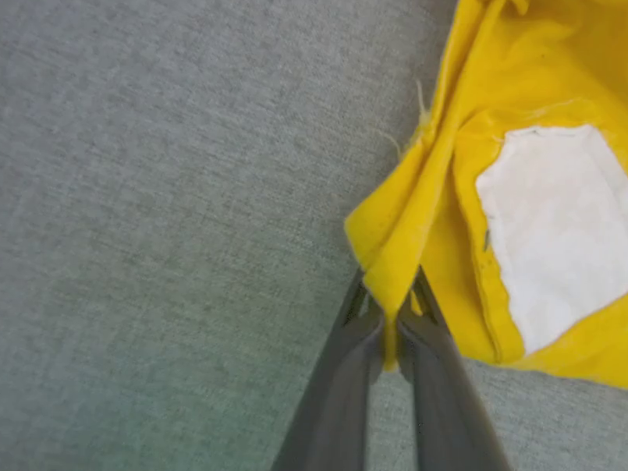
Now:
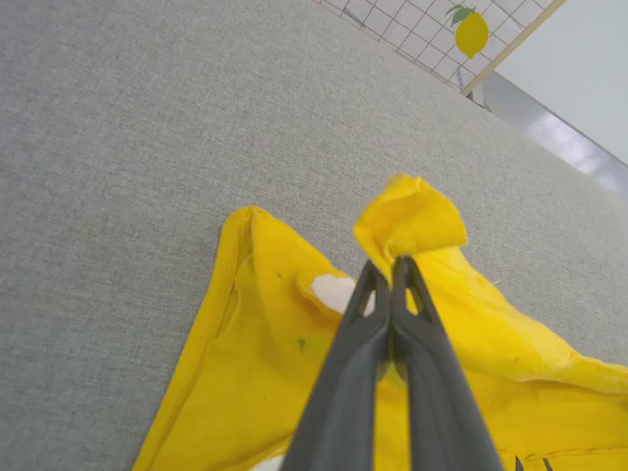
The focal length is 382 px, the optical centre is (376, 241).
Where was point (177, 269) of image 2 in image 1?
[375, 101]
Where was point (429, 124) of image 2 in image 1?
out of view
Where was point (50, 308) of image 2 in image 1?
[181, 132]
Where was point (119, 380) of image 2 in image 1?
[277, 268]
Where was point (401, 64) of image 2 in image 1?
out of view
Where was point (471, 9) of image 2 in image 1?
out of view
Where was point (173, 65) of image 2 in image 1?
out of view
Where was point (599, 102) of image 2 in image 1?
out of view
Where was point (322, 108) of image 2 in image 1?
out of view
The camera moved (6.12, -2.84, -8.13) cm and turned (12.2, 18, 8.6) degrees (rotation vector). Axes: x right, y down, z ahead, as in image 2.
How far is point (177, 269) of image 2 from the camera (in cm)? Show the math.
Same point in image 1: (375, 101)
Lens distortion: small
Corrected for the turn = (375, 101) rotated by (-12.2, -18, -8.6) degrees = (239, 194)
Disparity in y = 194 − 269 = -75 px
Pixels from centre = 194 − 241 = -47 px
Depth = (focal length × move down − pixels from centre × move ahead) ÷ disparity = (382 × (-2.84) − (-47) × (-8.13)) ÷ (-75) = (-1084.88 − 382.11) ÷ (-75) = -1466.99 ÷ (-75) = 19.6 cm
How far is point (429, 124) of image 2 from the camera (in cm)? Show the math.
Same point in image 1: out of view, so can't triangulate
Depth ≈ 35.5 cm
